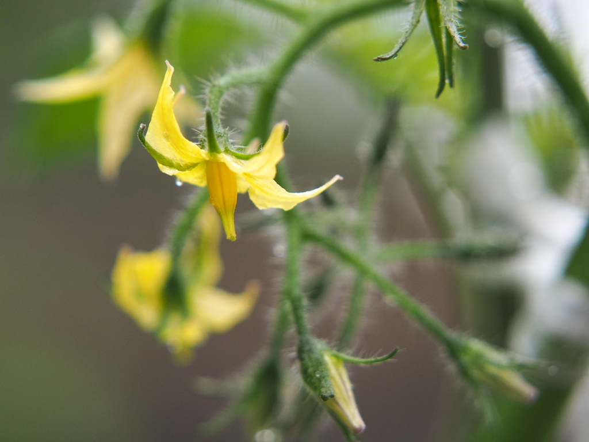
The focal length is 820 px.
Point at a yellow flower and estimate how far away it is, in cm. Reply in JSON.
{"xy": [220, 164], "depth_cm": 8.3}
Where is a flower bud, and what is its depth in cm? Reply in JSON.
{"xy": [495, 369], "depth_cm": 10.0}
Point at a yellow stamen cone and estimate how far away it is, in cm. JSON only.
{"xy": [223, 194], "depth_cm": 8.2}
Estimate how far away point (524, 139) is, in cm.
14.6
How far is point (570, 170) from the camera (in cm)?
13.9
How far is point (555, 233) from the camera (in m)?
0.130
